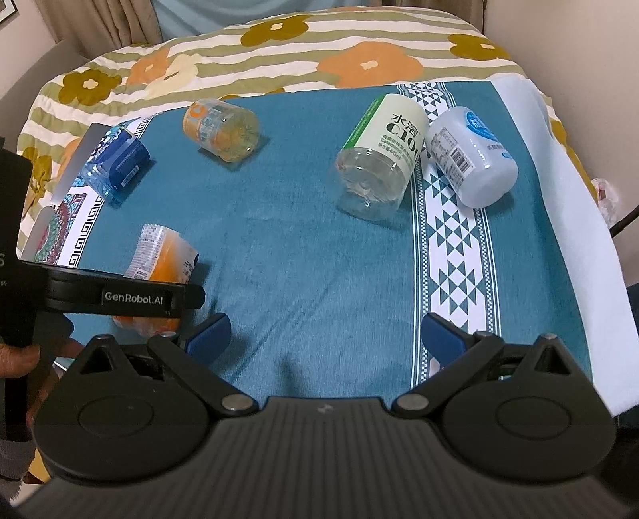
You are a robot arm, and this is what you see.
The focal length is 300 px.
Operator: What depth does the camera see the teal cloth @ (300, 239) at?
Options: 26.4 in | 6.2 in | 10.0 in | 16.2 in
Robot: 10.0 in
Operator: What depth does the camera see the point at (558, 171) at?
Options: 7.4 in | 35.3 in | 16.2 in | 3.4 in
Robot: 7.4 in
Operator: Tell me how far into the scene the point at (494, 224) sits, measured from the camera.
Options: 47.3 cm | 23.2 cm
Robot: 23.2 cm
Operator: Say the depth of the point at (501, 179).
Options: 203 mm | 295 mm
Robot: 203 mm
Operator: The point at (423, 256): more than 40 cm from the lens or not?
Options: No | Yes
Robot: No
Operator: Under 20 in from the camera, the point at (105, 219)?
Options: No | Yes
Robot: Yes
